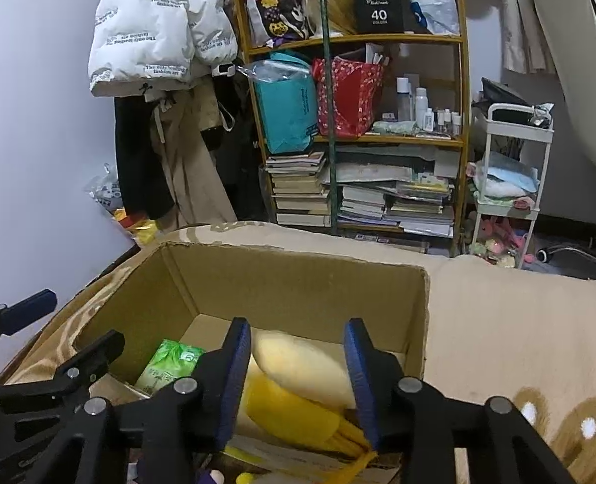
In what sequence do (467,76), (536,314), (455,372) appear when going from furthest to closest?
(467,76) > (536,314) > (455,372)

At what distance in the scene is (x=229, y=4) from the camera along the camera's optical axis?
2.499 feet

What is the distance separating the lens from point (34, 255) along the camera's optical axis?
0.825 m

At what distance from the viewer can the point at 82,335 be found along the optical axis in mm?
196

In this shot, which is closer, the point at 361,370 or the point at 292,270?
the point at 361,370

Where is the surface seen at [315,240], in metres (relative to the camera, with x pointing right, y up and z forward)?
(0.028, 0.002, 0.484)

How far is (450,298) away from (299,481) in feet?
0.871

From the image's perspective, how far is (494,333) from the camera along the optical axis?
275 mm

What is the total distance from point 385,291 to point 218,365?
0.174 metres

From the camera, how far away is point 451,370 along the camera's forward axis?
0.253m

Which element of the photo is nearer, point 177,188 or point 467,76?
point 467,76

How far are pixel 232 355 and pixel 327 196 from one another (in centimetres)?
100.1

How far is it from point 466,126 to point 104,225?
135.9 centimetres

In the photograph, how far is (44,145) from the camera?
797 mm

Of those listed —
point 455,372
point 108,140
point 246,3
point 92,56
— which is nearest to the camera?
point 455,372

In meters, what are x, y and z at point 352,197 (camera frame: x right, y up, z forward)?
(0.189, 0.153, 1.057)

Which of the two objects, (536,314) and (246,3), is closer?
(536,314)

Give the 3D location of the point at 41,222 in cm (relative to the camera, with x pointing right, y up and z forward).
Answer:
(-93.1, 7.7, 84.0)

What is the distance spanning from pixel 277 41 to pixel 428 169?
2.158ft

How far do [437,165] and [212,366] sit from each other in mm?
1038

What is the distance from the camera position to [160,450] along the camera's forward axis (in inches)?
2.04

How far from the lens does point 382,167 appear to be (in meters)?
1.000

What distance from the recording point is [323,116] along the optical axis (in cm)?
91.9
